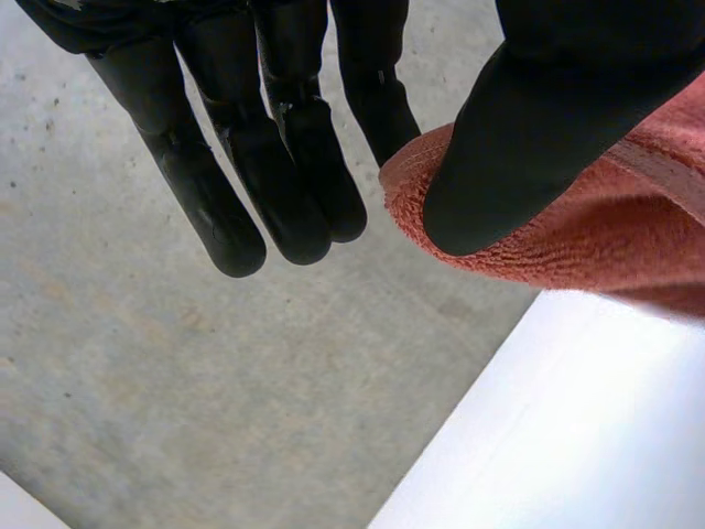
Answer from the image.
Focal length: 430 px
Prompt: What's the camera's distance to point (131, 151) in centimeters? Round it. Write numbers in words.
Response: sixty-seven centimetres

Prompt: Can you tell how far point (22, 245) is from the camera in centimeters? Round it. Write numbers in words.
Response: sixty-three centimetres

Prompt: So how far is point (415, 412) from point (22, 245) in centimeters? Round it. Write numbers in words.
Response: sixty-five centimetres

Prompt: How far is point (197, 305) from where the picture was taken in centimeters? Round it. Write numbers in words.
Response: sixty-six centimetres

Prompt: What's the distance from my viewpoint to point (415, 412) in centimeters? Round it. Write numbers in words.
Response: sixty-nine centimetres

